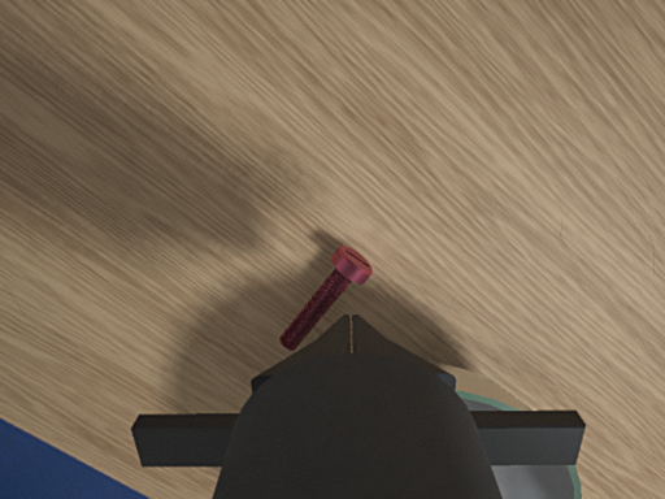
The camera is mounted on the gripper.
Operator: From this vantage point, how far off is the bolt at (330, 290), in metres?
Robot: 0.190 m
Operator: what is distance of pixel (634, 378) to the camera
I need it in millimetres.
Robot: 224 mm
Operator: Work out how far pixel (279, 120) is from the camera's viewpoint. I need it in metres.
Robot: 0.175 m
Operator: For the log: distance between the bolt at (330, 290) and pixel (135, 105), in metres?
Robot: 0.111 m
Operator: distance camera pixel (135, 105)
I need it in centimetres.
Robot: 17.3 cm
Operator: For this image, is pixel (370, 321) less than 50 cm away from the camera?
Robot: Yes
